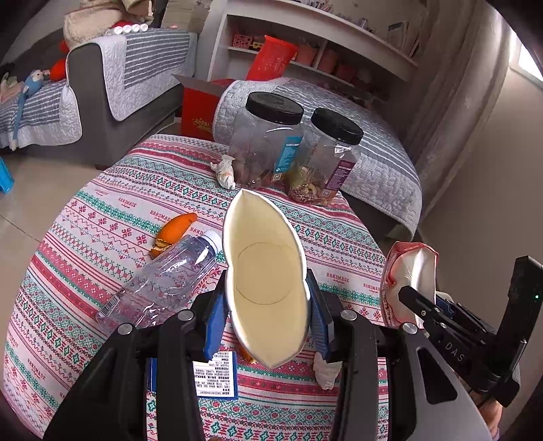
In the real scene, pixel column 277, row 321 and pixel column 415, row 204 are separated by 19.7 inches, point to point.
From the viewpoint of this photo, pixel column 415, row 204 is 16.7 inches away.
Subtracting the depth of the flattened paper cup at column 265, row 271 from that of pixel column 218, row 60 gives 25.5 inches.
